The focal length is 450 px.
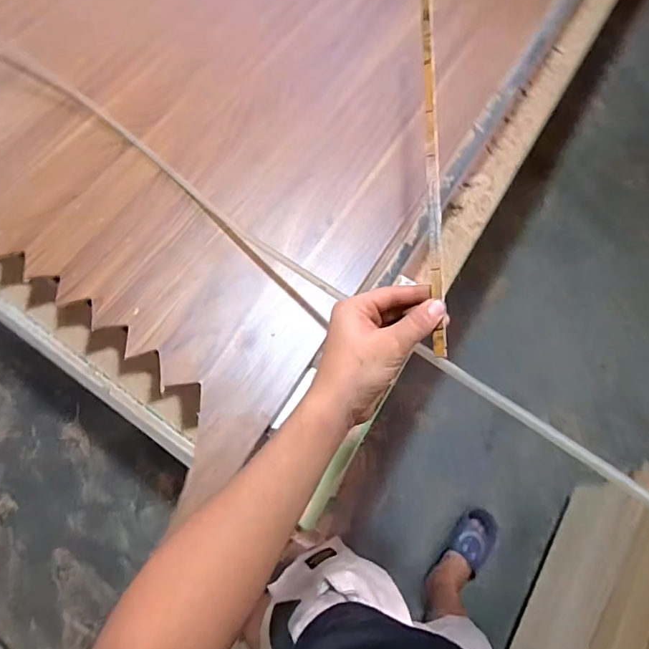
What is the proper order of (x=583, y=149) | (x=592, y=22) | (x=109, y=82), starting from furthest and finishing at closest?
(x=583, y=149)
(x=592, y=22)
(x=109, y=82)

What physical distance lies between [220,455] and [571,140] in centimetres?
190.5

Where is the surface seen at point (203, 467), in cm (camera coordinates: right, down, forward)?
(-15.5, 17.7, 60.6)

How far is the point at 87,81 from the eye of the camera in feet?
2.688

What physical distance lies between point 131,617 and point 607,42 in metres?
2.398

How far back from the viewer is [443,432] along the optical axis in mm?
1492

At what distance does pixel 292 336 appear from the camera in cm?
65.9

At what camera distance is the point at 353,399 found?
39.5 centimetres

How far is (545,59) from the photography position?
39.85 inches

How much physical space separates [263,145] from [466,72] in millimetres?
422

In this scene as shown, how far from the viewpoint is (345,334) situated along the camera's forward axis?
0.407m

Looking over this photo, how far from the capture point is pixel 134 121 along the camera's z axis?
2.564 ft

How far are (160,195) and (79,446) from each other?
41.99 inches

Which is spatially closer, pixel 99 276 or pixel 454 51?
pixel 99 276

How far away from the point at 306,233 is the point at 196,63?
0.476 meters

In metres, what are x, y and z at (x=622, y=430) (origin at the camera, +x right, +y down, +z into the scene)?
(0.957, 0.326, 1.505)

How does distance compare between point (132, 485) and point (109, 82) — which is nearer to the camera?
point (109, 82)

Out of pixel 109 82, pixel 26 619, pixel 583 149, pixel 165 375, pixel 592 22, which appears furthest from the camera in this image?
pixel 583 149

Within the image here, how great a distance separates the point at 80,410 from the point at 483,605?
1.313m

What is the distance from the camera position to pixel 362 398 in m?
0.398

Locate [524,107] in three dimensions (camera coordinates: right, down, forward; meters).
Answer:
(0.447, -0.488, 0.947)

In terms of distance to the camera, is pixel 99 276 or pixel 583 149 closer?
pixel 99 276

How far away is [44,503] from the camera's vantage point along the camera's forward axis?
1.428m
